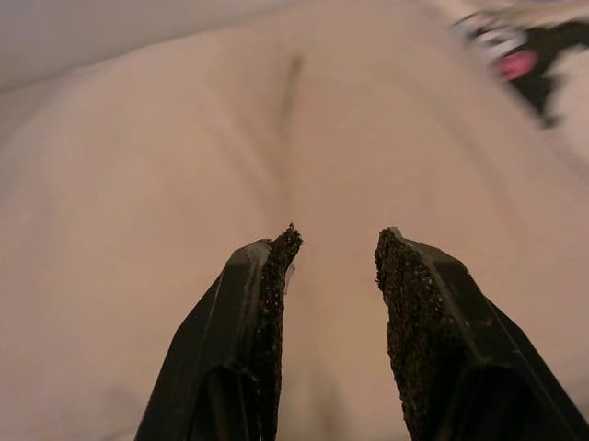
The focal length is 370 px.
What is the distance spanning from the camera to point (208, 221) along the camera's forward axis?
0.907 ft

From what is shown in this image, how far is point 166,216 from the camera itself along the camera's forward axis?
0.896 feet

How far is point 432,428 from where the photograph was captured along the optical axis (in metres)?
0.070

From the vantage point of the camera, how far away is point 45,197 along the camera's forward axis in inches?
11.67

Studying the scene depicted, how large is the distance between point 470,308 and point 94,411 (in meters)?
0.215

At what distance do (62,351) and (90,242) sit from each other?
0.075 meters

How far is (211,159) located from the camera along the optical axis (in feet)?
1.029

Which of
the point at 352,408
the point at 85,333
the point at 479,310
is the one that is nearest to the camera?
the point at 479,310

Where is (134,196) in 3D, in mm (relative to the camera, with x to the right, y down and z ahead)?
(-120, -14, 283)

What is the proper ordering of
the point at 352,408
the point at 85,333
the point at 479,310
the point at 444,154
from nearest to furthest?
the point at 479,310 < the point at 85,333 < the point at 352,408 < the point at 444,154

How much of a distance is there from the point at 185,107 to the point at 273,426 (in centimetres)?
32.7

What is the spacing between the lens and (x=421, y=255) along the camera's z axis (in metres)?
0.081

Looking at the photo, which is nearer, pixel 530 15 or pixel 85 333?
pixel 85 333

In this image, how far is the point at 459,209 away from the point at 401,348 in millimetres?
334

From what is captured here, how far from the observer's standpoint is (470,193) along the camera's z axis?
0.396m

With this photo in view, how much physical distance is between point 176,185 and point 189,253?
0.063 m

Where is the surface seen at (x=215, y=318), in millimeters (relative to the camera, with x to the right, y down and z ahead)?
(-14, 19, 68)

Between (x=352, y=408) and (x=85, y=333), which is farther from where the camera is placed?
(x=352, y=408)

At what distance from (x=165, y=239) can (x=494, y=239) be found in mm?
298

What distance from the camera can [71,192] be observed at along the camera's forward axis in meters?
0.293

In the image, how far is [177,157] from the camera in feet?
1.013

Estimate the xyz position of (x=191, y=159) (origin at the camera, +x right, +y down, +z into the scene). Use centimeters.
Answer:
(-8.4, -4.6, 30.9)
